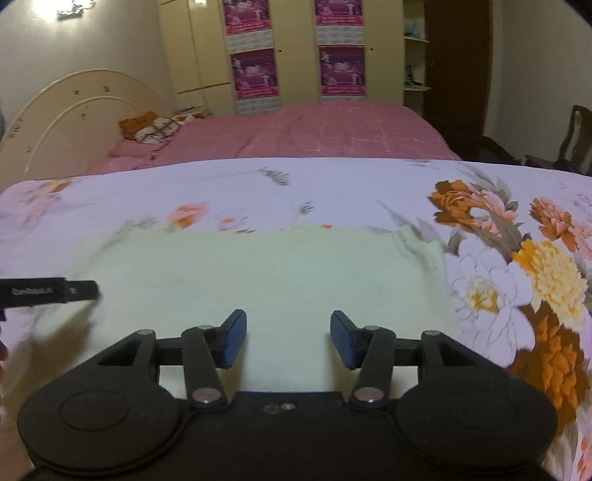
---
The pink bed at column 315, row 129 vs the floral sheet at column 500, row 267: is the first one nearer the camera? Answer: No
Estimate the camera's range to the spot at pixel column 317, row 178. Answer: 14.5 inches
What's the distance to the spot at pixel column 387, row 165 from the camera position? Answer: 15.2 inches
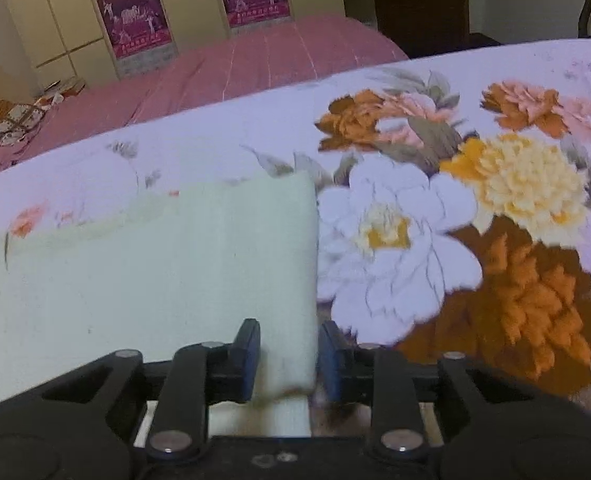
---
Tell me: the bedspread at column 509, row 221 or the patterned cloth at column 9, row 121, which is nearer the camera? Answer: The bedspread
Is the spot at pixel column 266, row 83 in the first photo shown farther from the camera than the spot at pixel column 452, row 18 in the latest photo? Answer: No
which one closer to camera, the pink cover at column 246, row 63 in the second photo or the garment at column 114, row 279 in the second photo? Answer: The garment
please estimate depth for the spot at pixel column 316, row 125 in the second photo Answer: 13.9 inches
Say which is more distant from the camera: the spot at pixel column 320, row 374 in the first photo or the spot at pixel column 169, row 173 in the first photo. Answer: The spot at pixel column 169, row 173 in the first photo
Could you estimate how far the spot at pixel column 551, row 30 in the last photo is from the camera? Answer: 75.4 inches
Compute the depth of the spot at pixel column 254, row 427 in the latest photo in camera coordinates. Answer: 6.1 inches
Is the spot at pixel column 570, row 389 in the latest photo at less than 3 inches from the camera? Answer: No
